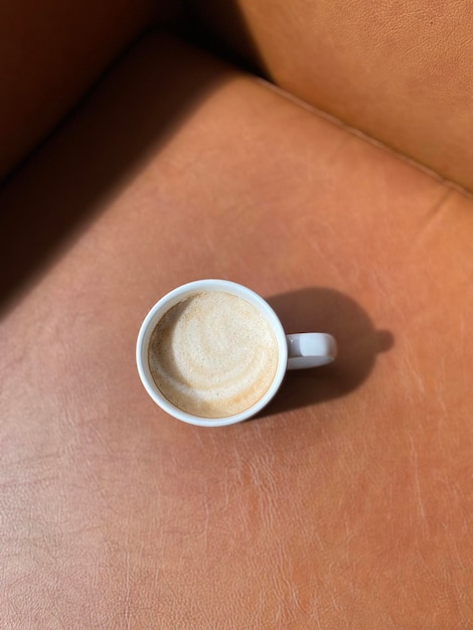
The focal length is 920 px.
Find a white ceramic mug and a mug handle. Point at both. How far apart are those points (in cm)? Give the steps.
White ceramic mug: at (287, 348), depth ≈ 52.4 cm
Mug handle: at (310, 349), depth ≈ 52.2 cm
Difference in the image plane ≈ 1.3 cm
Depth difference = 52.4 - 52.2 = 0.2 cm
Total distance = sqrt(difference in the image plane^2 + depth difference^2) = sqrt(1.3^2 + 0.2^2) = 1.3 cm
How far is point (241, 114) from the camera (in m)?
0.613
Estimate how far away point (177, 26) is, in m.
0.651
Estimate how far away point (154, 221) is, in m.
0.596
